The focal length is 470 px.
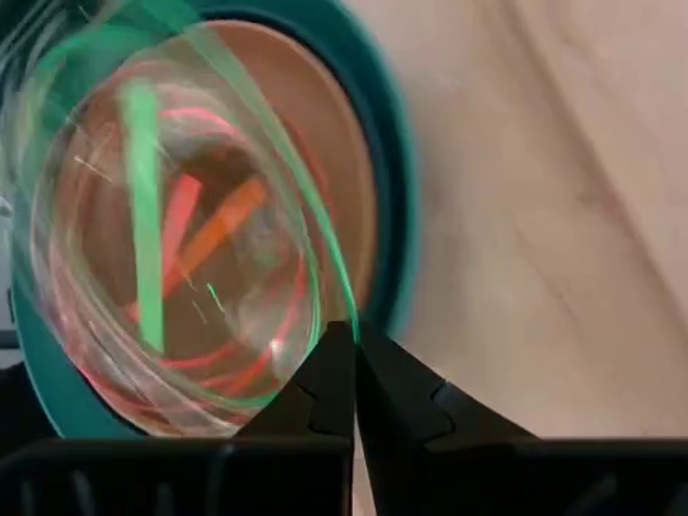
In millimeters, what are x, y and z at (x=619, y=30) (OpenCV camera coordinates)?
(94, -78, 164)

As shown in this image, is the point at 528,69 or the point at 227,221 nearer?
the point at 528,69

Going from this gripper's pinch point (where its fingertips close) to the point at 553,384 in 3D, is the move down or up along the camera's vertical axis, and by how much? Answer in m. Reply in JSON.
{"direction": "down", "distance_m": 0.025}

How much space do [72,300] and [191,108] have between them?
0.391 feet

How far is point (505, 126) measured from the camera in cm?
18.0

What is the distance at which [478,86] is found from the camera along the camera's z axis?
185mm

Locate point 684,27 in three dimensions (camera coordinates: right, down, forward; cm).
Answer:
(10.9, -7.4, 15.6)

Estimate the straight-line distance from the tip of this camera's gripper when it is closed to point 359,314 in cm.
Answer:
5.6

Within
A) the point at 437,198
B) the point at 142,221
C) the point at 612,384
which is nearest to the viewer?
the point at 612,384

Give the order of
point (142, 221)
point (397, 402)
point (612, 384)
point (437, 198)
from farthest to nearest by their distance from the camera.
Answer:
point (142, 221), point (437, 198), point (612, 384), point (397, 402)

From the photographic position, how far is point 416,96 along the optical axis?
0.197m

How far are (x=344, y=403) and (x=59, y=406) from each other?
22.9 centimetres

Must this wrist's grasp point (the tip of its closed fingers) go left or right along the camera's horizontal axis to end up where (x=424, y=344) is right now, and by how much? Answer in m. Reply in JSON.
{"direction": "right", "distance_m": 0.029}

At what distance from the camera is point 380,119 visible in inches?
6.65

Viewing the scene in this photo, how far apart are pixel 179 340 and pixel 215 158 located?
0.084 m

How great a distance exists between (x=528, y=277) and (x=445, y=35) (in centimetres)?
10.3

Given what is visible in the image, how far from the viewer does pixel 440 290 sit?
0.187 metres

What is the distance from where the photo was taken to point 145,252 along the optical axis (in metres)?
0.215

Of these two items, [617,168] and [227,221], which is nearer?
[617,168]

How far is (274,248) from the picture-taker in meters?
0.191

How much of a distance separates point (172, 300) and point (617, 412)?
0.180 metres

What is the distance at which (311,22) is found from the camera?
0.179m

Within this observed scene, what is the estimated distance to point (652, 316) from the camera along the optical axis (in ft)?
0.509

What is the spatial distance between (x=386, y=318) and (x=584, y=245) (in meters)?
0.073

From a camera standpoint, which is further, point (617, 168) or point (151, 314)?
point (151, 314)

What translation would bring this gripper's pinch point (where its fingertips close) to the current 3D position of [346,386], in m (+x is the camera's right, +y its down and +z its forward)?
(-0.003, 0.001, -0.037)

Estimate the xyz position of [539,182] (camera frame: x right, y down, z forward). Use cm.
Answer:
(7.1, -2.7, 17.3)
